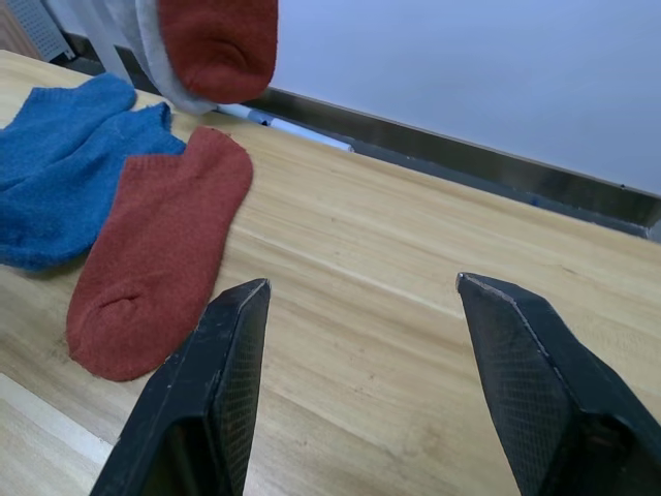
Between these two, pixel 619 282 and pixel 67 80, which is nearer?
pixel 619 282

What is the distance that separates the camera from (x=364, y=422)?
0.193m

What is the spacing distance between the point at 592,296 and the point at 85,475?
281 mm

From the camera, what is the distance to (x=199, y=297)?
23.3cm

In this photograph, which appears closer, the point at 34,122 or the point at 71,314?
the point at 71,314

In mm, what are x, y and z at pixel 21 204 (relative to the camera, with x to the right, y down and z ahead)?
(-204, -28, 264)

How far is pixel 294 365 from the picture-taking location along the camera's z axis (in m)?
0.211

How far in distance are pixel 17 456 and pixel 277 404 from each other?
0.406ft

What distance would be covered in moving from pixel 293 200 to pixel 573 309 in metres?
0.184

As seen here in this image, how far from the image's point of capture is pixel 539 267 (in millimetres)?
246

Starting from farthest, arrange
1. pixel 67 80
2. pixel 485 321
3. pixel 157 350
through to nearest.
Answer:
pixel 67 80 > pixel 157 350 > pixel 485 321

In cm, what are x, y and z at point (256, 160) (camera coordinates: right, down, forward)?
(-5.6, -6.4, 30.5)

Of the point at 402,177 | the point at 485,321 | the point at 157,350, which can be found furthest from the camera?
the point at 402,177

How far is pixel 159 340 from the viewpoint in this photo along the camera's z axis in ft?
0.703

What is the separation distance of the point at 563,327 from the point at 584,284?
7.95 inches

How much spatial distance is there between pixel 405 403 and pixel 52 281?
221 mm

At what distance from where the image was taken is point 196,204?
0.272 m

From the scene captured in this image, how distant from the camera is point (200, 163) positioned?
28.9 cm

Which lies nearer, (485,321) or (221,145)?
(485,321)

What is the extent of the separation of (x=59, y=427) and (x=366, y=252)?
0.185 metres

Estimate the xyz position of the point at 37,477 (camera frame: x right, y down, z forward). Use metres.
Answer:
(-0.135, 0.106, 0.185)

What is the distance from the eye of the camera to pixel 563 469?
0.197 ft

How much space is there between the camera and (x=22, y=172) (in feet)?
0.994
